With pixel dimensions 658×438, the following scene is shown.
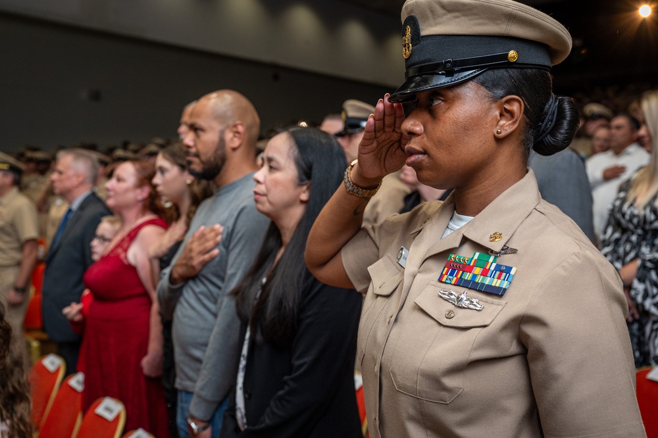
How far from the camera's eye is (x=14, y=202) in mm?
4621

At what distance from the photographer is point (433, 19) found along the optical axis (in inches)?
40.6

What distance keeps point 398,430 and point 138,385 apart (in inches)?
86.3

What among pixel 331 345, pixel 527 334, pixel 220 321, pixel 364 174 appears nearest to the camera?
pixel 527 334

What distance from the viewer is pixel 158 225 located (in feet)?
10.1

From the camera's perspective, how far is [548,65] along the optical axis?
3.37 ft

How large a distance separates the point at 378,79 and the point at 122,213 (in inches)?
397

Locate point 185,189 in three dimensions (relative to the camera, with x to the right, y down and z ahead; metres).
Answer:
(-0.76, -0.16, 3.07)

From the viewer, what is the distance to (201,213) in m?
2.55

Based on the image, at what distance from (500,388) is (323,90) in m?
12.0

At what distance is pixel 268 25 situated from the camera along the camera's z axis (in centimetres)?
1049

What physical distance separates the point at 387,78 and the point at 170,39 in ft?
16.8

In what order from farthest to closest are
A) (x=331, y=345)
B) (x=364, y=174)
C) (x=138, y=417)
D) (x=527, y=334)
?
(x=138, y=417)
(x=331, y=345)
(x=364, y=174)
(x=527, y=334)

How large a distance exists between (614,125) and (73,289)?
4.14m

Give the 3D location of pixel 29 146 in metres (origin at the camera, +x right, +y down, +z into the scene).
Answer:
(-4.68, -1.13, 9.00)

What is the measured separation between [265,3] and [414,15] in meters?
10.1

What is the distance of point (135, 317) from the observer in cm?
291

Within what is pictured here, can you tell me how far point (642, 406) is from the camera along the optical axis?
1.50 meters

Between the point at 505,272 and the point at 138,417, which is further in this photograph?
the point at 138,417

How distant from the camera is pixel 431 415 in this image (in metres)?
0.95

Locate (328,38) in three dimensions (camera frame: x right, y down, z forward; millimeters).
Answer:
(-7, -3616, 11531)

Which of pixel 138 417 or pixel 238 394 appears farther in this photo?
pixel 138 417

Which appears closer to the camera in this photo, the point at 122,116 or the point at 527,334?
the point at 527,334
